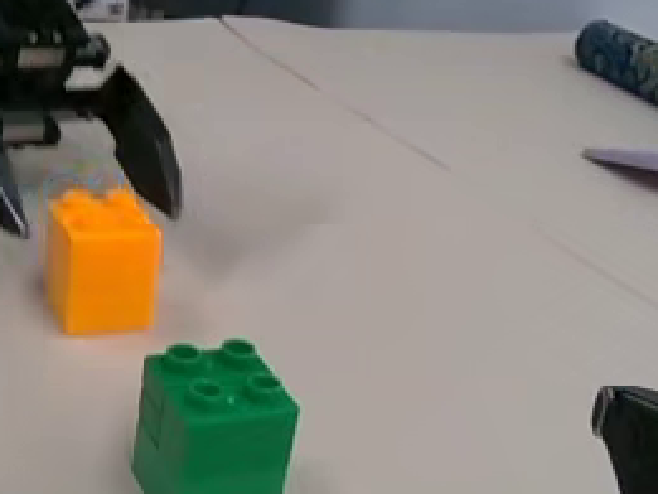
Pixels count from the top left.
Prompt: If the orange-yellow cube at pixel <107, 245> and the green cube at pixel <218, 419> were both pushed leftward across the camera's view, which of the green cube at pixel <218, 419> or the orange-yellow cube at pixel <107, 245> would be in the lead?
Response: the orange-yellow cube

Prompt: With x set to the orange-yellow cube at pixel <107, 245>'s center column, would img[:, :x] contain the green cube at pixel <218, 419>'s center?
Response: no

